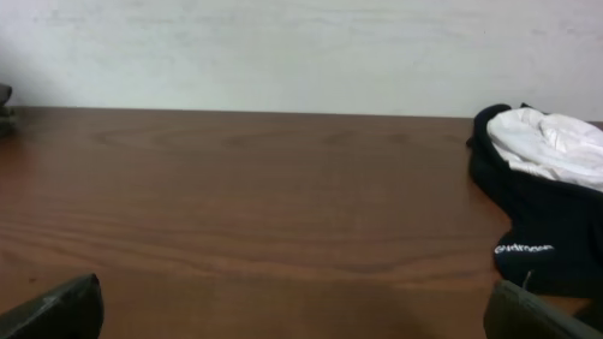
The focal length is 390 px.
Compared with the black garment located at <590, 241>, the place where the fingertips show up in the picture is lower.
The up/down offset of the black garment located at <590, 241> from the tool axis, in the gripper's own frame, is 4.7 inches down.
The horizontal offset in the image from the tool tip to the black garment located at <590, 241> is 9.7 inches right.
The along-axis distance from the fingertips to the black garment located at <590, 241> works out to 7.8 inches.
